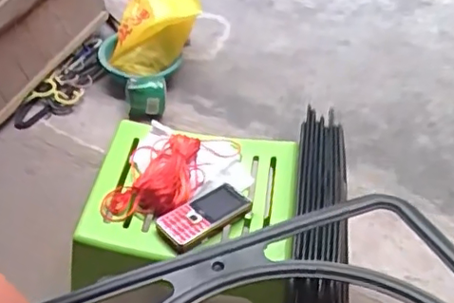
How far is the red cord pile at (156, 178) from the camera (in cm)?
83.4
